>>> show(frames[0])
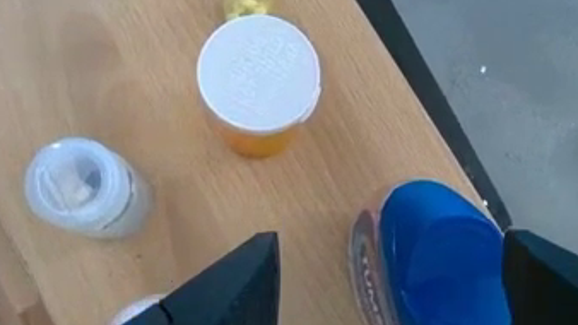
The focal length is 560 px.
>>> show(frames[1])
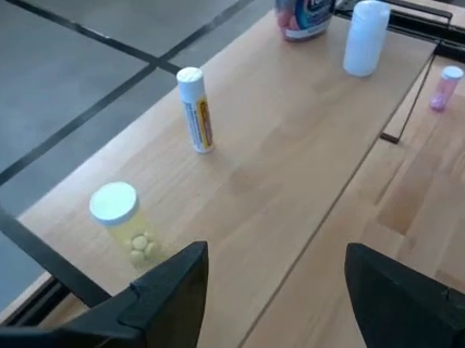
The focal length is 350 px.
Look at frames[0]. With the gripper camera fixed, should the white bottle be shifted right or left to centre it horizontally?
right
